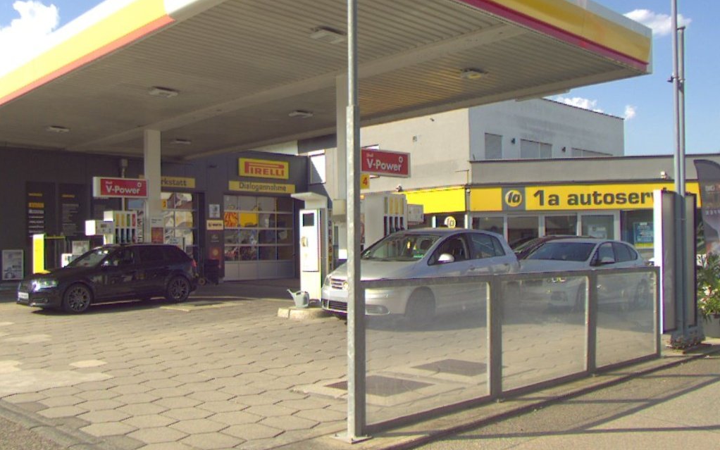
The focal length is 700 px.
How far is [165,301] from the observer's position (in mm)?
15226

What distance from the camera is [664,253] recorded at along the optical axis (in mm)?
8670

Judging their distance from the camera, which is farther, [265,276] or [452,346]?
[265,276]

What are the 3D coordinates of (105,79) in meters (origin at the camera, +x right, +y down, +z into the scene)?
(-5.35, -2.95, 14.15)

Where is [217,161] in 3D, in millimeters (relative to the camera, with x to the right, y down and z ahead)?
(-5524, -2356, 26605)

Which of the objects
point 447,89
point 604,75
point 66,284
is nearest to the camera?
point 66,284

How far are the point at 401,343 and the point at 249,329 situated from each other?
101 inches

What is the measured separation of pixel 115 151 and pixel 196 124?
615cm

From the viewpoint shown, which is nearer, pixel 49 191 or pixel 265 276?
pixel 49 191

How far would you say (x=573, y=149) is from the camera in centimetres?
3016

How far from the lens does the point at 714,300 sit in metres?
10.1

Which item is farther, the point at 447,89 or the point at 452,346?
the point at 447,89

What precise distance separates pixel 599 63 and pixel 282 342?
9319mm

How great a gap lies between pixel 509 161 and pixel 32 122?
15462 millimetres

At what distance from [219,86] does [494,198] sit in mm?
12335

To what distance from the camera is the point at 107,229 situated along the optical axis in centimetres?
1762

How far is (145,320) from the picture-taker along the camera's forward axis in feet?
40.1

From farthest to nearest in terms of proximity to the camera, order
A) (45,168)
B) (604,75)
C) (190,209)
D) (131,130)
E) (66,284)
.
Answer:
1. (190,209)
2. (45,168)
3. (131,130)
4. (604,75)
5. (66,284)

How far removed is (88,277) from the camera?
14.4m

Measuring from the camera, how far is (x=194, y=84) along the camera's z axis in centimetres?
1491

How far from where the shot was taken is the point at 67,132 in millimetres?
20015

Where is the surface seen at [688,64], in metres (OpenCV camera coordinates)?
(3.87, -1.85, 9.03)

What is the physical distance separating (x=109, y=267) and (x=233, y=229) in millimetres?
18684
